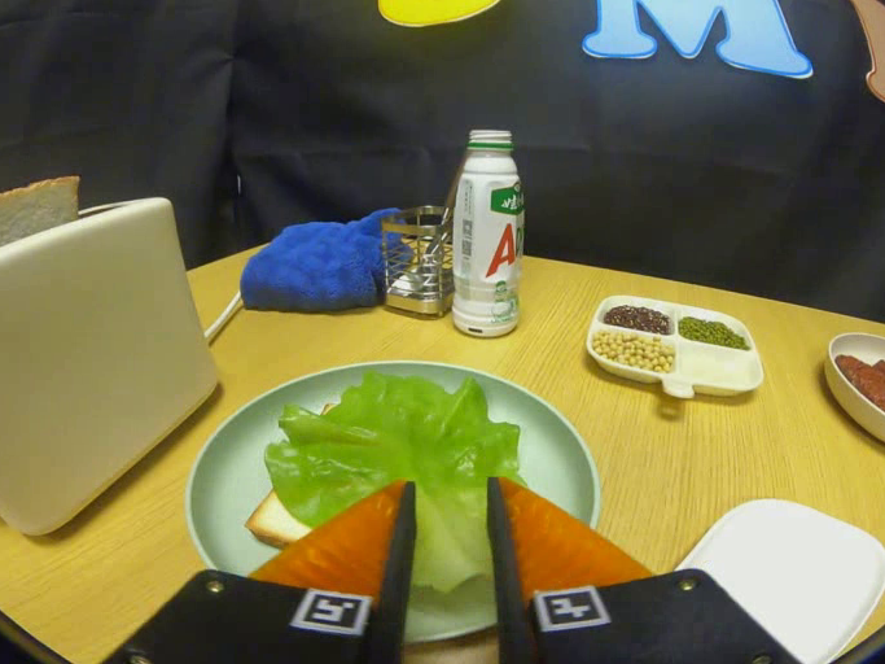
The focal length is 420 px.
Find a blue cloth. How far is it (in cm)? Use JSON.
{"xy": [316, 265], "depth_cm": 42.8}
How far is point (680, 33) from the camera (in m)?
0.432
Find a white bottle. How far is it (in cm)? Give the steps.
Position in the image: (487, 236)
Edge pixels: (451, 233), (521, 233)
Apparent size = 521 - 451 = 70 px
Real size: about 6.2 cm
Distance = focal length * real size / apparent size = 420 * 6.2 / 70 = 37.2 cm
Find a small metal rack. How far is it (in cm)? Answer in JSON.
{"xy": [417, 260], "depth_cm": 42.5}
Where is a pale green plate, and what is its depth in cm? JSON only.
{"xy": [224, 468], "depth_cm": 18.9}
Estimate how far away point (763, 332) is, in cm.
40.7
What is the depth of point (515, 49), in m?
0.568
